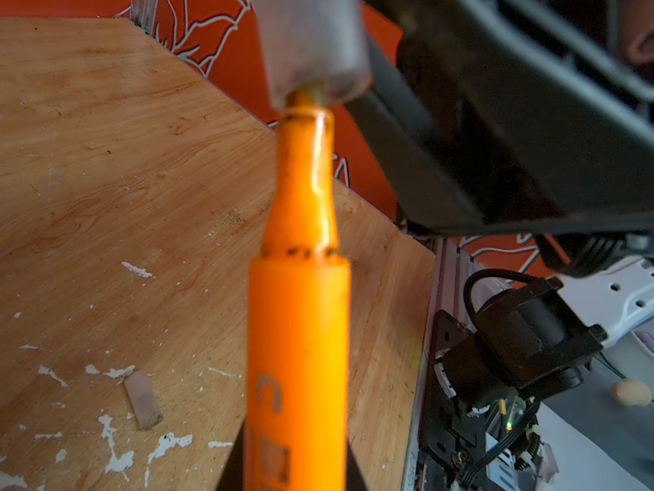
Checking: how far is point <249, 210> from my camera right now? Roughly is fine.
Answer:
About 426 millimeters
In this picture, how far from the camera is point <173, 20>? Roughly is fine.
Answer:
About 642 millimeters
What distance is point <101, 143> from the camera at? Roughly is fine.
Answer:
About 362 millimeters
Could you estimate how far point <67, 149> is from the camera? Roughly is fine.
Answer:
About 331 millimeters
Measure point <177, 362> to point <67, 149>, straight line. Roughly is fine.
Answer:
About 258 millimeters
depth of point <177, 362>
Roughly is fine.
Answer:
About 262 millimeters
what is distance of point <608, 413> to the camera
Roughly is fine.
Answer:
About 561 millimeters
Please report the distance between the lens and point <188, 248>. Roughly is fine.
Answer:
About 337 millimeters
